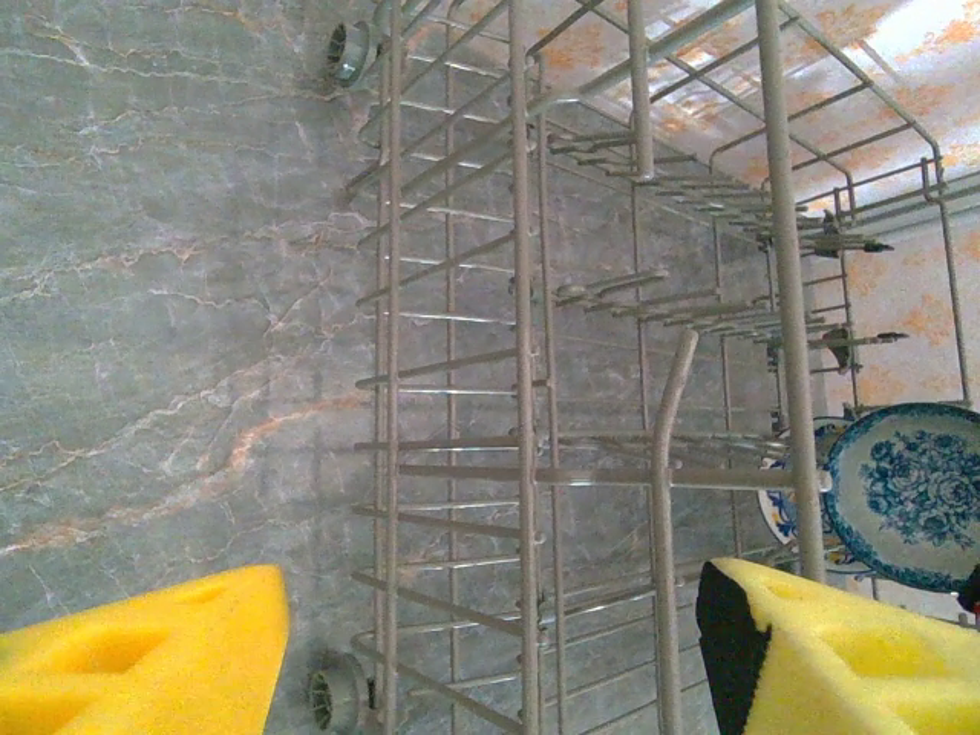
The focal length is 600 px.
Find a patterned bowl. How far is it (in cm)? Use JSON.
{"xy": [904, 498], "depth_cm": 40.9}
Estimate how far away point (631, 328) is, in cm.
48.4
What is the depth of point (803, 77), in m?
0.467
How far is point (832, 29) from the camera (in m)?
0.416
